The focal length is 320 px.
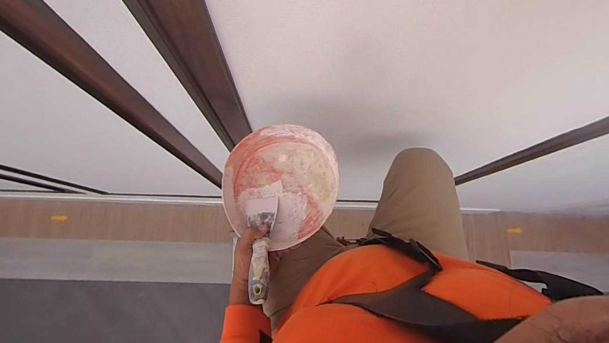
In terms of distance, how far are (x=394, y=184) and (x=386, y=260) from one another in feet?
1.125

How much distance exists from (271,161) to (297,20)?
0.864 ft

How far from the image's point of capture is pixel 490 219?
2.508 meters

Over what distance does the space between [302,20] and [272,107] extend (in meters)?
0.294

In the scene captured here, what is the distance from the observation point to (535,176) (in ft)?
7.979

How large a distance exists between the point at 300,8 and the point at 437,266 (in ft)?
1.191

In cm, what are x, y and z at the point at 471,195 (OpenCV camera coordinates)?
(127.9, 18.0, 247.3)

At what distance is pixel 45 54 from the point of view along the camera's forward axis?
0.537 m

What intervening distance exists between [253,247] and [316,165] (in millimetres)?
189

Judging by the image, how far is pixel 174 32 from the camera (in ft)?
1.530

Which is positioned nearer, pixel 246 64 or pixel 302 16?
pixel 302 16

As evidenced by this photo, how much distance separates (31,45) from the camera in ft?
1.655

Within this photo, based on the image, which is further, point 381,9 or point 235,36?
point 235,36

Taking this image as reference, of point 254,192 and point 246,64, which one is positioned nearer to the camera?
point 246,64

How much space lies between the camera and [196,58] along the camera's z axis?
1.765ft

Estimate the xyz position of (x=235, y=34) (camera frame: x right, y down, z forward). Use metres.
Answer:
(-0.099, -0.196, 0.464)

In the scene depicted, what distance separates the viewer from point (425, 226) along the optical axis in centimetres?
64.2

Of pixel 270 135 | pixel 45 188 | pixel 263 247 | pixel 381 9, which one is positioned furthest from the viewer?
pixel 45 188

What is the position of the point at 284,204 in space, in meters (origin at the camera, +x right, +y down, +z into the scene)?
(-0.036, 0.062, 0.600)

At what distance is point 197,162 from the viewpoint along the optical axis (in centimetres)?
115.1

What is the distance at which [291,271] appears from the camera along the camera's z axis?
598 millimetres

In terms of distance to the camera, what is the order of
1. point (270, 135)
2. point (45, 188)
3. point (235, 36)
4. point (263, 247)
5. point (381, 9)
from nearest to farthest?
point (381, 9) → point (235, 36) → point (263, 247) → point (270, 135) → point (45, 188)

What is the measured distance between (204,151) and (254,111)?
15.25 inches
